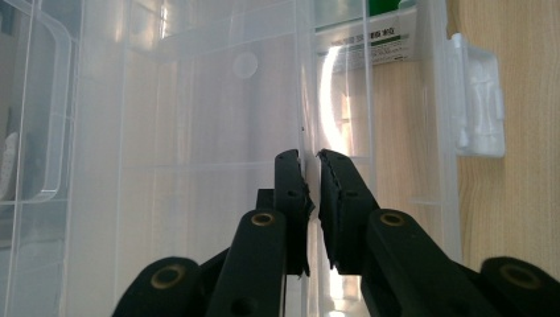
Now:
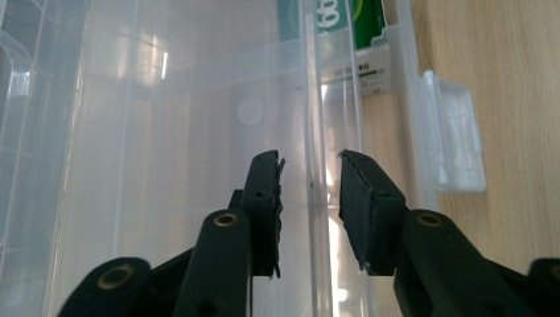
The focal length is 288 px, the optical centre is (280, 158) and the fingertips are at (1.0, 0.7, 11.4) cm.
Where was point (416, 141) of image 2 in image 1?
[440, 105]
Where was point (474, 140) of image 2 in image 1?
[497, 107]
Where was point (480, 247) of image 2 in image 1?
[492, 215]
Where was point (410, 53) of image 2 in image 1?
[439, 16]
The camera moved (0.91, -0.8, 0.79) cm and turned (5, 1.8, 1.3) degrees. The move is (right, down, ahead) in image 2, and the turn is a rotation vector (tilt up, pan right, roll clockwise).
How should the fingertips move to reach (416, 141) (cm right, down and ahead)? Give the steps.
Same point in image 1: (440, 105)
Lens distortion: small
Without the rotation = (440, 105) rotated by (-5, -1.8, -1.3) degrees = (426, 128)
Disparity in y = 128 - 141 = -13 px
Pixels from centre = 128 - 158 = -30 px
Depth = (focal length * move down - pixels from centre * move ahead) / disparity = (288 * (-0.8) - (-30) * 0.79) / (-13) = (-230.4 - (-23.7)) / (-13) = -206.7 / (-13) = 15.9 cm
Right of the camera = (x - centre x) * depth / focal length = (416 - 280) * 15.9 / 288 = 7.5 cm
Down from the camera = (y - centre y) * depth / focal length = (141 - 158) * 15.9 / 288 = -0.9 cm
Offset = (right, down, depth) - fingertips = (7.5, -0.9, 15.9) - (1.0, 0.7, 11.4) = (6.5, -1.6, 4.5) cm
Would the fingertips close on that exact spot? no
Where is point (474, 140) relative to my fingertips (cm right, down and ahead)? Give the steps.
Same point in image 1: (497, 107)
Lens distortion: small
Without the rotation = (497, 107) rotated by (-5, -1.8, -1.3) degrees = (480, 129)
Disparity in y = 129 - 140 = -11 px
Pixels from centre = 129 - 158 = -29 px
Depth = (focal length * move down - pixels from centre * move ahead) / disparity = (288 * (-0.8) - (-29) * 0.79) / (-11) = (-230.4 - (-22.91)) / (-11) = -207.49 / (-11) = 18.9 cm
Right of the camera = (x - centre x) * depth / focal length = (474 - 280) * 18.9 / 288 = 12.7 cm
Down from the camera = (y - centre y) * depth / focal length = (140 - 158) * 18.9 / 288 = -1.2 cm
Offset = (right, down, depth) - fingertips = (12.7, -1.2, 18.9) - (1.0, 0.7, 11.4) = (11.7, -1.9, 7.5) cm
Would the fingertips close on that exact spot? no
